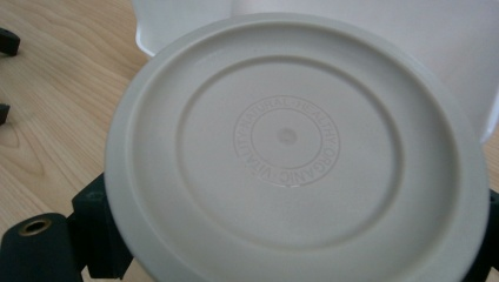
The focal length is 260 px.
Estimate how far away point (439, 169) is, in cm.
6.9
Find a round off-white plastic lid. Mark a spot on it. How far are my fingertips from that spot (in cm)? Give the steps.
Where the fingertips would meet: at (269, 160), depth: about 11.2 cm
Round off-white plastic lid: at (295, 167), depth: about 7.6 cm
Forward = object depth - fingertip depth = 7.6 - 11.2 = -3.6 cm
Right of the fingertips: about 0.5 cm
Down from the fingertips: about -0.1 cm
Straight-line distance = sqrt(forward^2 + right^2 + down^2) = sqrt((-3.6)^2 + 0.5^2 + (-0.1)^2) = 3.6 cm
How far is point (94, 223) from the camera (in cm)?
6.3
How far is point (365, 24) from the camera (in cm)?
20.8
